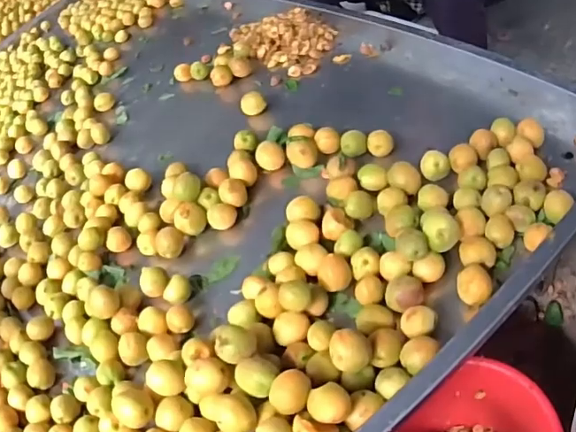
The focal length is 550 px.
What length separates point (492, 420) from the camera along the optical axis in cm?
84.0

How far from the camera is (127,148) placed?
1133mm

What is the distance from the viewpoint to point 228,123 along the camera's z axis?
109.1 cm

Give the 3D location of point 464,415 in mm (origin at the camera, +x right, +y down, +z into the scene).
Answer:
(310, 336, 859)

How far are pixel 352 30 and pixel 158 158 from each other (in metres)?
0.506

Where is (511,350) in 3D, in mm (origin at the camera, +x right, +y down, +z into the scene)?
(472, 270, 1045)

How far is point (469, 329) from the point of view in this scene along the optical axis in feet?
1.848

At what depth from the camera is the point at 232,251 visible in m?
0.858

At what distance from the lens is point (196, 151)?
104.2cm

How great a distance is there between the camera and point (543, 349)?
3.348ft

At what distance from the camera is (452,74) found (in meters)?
0.933

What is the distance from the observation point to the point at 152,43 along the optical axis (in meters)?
1.482

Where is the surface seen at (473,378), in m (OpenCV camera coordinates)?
(0.284, 0.239, 0.763)

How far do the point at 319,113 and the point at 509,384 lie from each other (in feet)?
1.855
